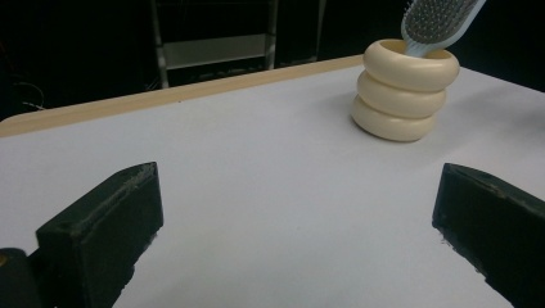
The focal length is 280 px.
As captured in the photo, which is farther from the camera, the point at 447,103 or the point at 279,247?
the point at 447,103

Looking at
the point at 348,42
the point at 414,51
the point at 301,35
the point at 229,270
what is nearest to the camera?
the point at 229,270

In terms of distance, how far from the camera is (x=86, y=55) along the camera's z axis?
1256 mm

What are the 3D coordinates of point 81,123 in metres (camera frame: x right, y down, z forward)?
(-0.220, -0.035, 0.319)

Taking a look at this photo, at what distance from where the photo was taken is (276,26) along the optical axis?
201.7cm

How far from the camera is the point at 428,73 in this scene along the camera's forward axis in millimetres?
285

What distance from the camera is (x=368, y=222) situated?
0.24 meters

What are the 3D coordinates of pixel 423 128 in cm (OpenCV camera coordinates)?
(17.8, -3.0, 32.9)

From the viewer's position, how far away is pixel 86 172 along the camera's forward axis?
0.840 feet

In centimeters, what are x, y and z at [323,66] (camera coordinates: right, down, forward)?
(11.0, -19.2, 60.8)

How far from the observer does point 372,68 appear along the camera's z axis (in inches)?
12.26

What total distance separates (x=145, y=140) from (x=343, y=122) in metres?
0.24

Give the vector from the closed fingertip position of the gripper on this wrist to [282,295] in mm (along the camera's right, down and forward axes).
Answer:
(-3, 85, 67)

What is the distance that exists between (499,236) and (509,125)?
0.45 metres

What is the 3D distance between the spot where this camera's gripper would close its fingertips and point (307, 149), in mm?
203

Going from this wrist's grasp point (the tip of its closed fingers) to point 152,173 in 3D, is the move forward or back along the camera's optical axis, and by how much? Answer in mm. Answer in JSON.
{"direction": "back", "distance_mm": 35}

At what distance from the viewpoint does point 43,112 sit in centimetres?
37.2

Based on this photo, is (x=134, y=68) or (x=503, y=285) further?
(x=134, y=68)

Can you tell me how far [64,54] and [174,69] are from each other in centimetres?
56.1

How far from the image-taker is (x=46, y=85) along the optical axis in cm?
128.9

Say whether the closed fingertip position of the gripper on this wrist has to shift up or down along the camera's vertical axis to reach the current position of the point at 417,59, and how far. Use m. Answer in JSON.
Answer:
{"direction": "up", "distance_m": 0.105}

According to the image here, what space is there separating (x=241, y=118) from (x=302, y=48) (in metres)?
2.19

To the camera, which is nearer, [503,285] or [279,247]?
[503,285]

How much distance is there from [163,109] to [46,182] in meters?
0.15

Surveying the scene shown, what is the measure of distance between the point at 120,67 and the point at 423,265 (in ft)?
4.81

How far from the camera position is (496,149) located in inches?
13.70

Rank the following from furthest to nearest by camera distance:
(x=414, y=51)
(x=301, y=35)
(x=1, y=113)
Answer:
(x=301, y=35)
(x=1, y=113)
(x=414, y=51)
